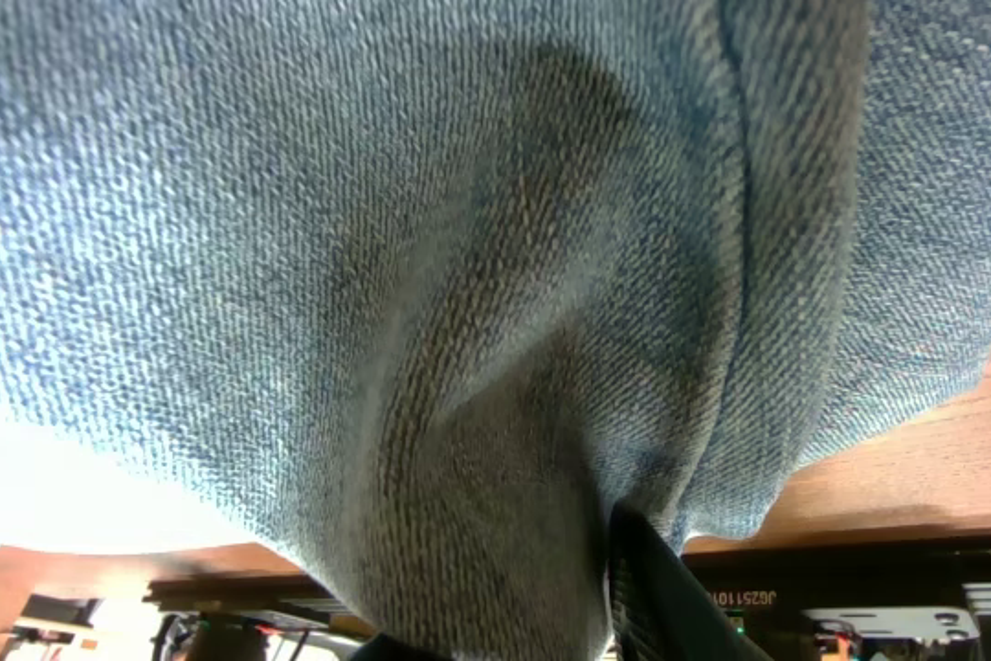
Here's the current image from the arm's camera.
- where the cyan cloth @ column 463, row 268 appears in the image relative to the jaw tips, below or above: above
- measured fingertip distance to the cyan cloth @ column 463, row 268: 5 cm
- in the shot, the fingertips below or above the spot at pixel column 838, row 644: above
